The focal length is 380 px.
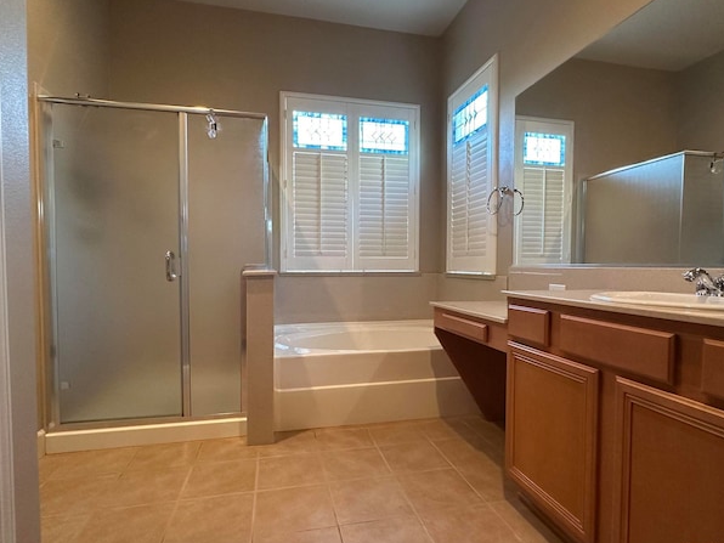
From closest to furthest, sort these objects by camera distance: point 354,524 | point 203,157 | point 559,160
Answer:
point 354,524, point 559,160, point 203,157

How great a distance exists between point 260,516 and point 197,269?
1.42 m

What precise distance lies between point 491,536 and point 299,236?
2.43m

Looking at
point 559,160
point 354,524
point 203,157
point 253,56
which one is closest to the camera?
point 354,524

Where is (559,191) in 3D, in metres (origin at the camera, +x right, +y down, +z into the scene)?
(1.05, -0.42, 2.00)

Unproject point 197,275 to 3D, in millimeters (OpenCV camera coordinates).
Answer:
(-996, 24, 2313)

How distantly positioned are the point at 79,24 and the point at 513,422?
3.35 metres

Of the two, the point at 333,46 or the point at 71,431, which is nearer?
the point at 71,431

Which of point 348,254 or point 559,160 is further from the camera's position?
point 348,254

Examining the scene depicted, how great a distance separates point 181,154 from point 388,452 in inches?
81.8

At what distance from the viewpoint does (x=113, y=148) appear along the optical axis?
222 cm

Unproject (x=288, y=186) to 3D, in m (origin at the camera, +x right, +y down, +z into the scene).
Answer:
(-0.60, -0.70, 3.15)

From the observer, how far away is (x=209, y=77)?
3.04 meters

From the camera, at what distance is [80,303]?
217 centimetres

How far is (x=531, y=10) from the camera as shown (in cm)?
218

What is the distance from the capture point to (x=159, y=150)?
7.47ft

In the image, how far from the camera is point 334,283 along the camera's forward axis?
128 inches

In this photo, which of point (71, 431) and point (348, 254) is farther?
point (348, 254)

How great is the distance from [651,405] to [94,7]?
147 inches

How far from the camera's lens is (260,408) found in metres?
2.09

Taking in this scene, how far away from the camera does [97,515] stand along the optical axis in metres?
1.49

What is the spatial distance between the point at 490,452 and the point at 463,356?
54 centimetres

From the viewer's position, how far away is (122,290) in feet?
7.32
